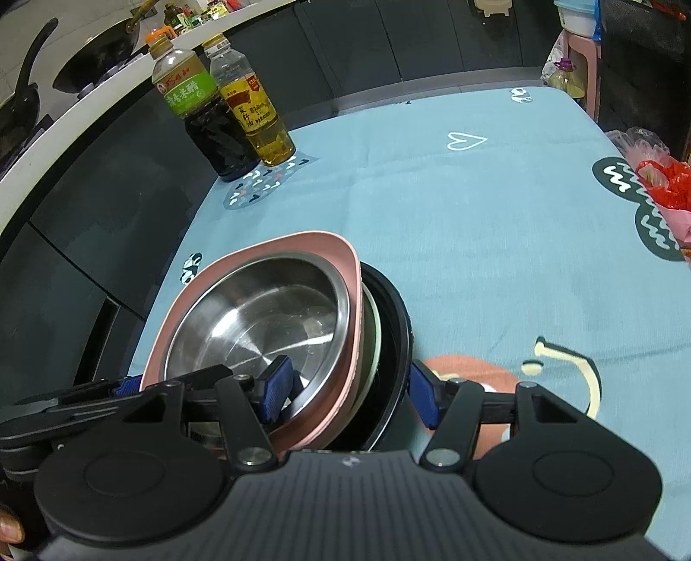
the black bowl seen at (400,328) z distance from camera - 146 mm
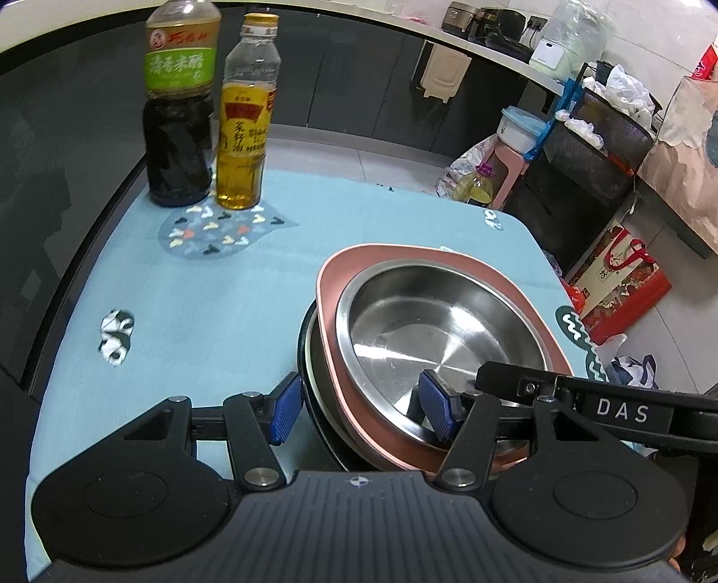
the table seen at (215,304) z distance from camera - 276 mm
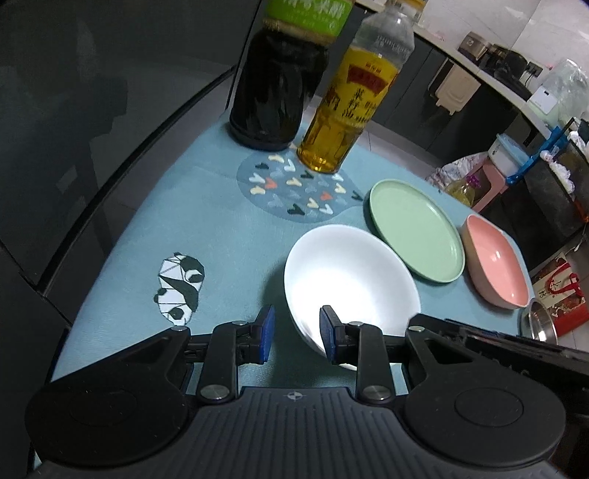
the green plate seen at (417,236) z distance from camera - 303 mm
